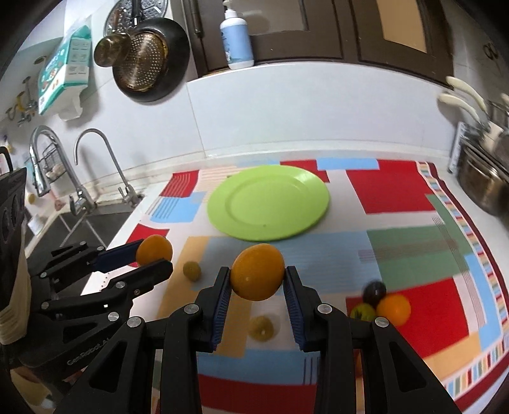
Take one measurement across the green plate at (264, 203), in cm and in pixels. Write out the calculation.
Actual size ≈ 21.3 cm
Opposite edges: (208, 203), (328, 203)
Apparent size = 328 − 208 = 120 px
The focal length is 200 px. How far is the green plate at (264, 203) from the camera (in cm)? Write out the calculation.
Distance from the camera = focal length × actual size ÷ apparent size = 200 × 21.3 ÷ 120 = 35.5 cm
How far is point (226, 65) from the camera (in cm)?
36.4
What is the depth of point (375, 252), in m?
0.239
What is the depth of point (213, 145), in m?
0.455
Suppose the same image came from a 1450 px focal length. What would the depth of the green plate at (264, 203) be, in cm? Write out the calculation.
Distance from the camera = focal length × actual size ÷ apparent size = 1450 × 21.3 ÷ 120 = 257.4 cm
